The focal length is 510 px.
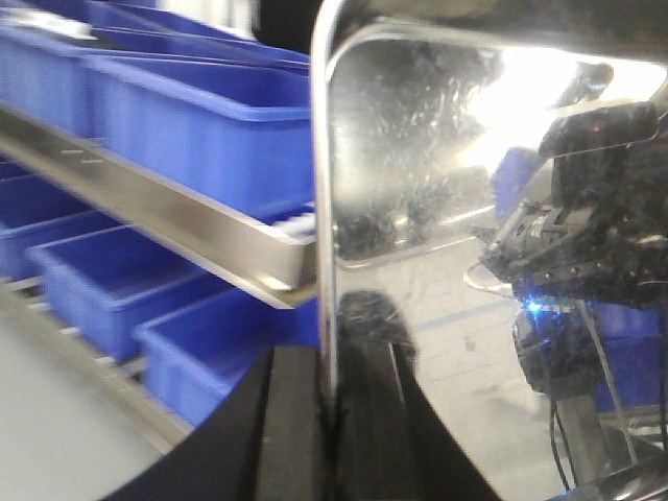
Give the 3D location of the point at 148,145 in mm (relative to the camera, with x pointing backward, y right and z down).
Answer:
(-810, -271, -128)

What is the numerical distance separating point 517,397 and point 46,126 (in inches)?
40.52

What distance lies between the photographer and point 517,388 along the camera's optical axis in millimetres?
179

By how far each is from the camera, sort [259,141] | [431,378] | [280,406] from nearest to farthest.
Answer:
[280,406], [431,378], [259,141]

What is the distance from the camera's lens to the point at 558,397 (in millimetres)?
193

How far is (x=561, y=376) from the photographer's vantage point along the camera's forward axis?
18.2 cm

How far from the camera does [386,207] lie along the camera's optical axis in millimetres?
139

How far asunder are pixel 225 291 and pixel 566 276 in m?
1.10

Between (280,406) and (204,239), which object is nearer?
(280,406)

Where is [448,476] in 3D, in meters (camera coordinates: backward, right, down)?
(-0.074, 0.018, 0.035)

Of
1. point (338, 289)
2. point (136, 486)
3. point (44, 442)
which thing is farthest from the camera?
point (44, 442)

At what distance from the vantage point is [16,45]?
1.00 metres

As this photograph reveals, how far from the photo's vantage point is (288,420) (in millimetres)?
89

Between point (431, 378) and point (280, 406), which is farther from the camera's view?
point (431, 378)

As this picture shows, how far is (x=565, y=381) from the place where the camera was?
0.18 metres

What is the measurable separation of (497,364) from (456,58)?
0.10 meters

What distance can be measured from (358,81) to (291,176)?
62.4 cm

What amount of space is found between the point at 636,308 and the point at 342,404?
0.16 meters

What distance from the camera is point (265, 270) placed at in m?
0.71

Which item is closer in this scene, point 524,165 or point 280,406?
point 280,406

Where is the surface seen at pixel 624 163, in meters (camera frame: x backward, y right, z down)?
(-0.176, 0.102, -0.022)

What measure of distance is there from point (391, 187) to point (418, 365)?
59 millimetres

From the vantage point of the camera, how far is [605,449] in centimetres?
21.4
